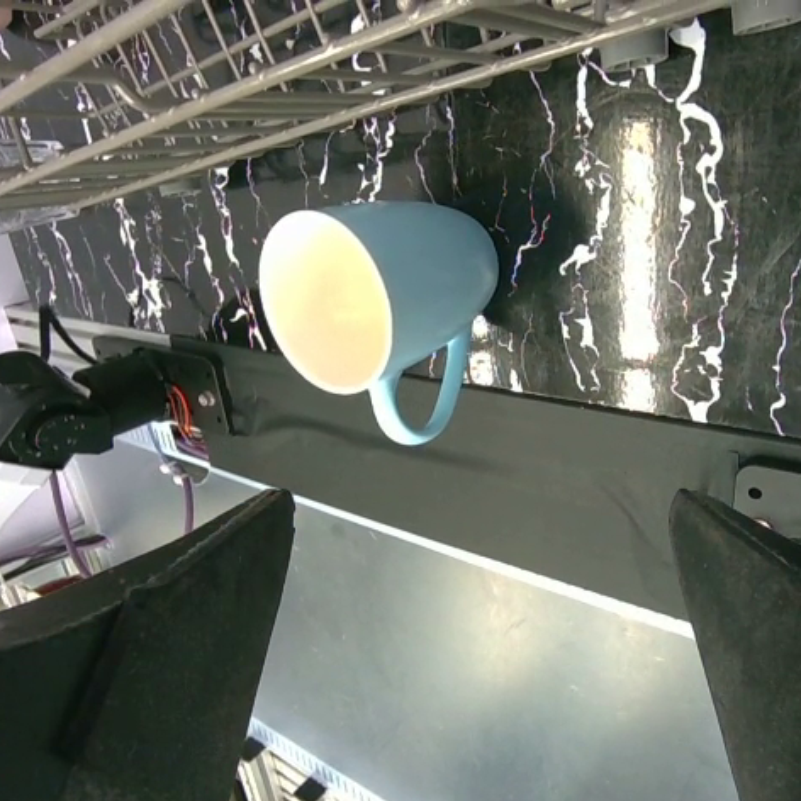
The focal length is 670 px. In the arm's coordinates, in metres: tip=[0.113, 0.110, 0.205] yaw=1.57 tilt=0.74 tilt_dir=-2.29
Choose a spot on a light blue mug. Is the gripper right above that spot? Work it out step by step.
Light blue mug: at (341, 318)
Going straight down, the gripper lands at: (734, 311)
Error right in the image ≈ -0.168 m
Error up in the image ≈ -0.010 m
Image right, in the arm's axes = (cos(yaw), sin(yaw)) = (cos(1.57), sin(1.57)) = (0.001, 1.000)
Image up, in the arm's axes = (-sin(yaw), cos(yaw)) = (-1.000, 0.001)
Move = error right * image right + error up * image up = -0.168 * (0.001, 1.000) + (-0.010) * (-1.000, 0.001) = (0.010, -0.168) m
Target = tip + move = (0.113, 0.110) + (0.010, -0.168) = (0.123, -0.058) m
Length of the move = sqrt(0.010^2 + (-0.168)^2) = 0.168 m
Lined up (within 0.02 m)? 0.168 >= 0.02, so no
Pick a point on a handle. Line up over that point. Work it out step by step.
Handle: at (384, 394)
Going straight down, the gripper lands at: (734, 311)
Error right in the image ≈ -0.127 m
Error up in the image ≈ -0.036 m
Image right, in the arm's axes = (cos(yaw), sin(yaw)) = (cos(1.57), sin(1.57)) = (0.001, 1.000)
Image up, in the arm's axes = (-sin(yaw), cos(yaw)) = (-1.000, 0.001)
Move = error right * image right + error up * image up = -0.127 * (0.001, 1.000) + (-0.036) * (-1.000, 0.001) = (0.036, -0.127) m
Target = tip + move = (0.113, 0.110) + (0.036, -0.127) = (0.149, -0.017) m
Length of the move = sqrt(0.036^2 + (-0.127)^2) = 0.132 m
Lined up already (within 0.02 m)? 0.132 >= 0.02, so no
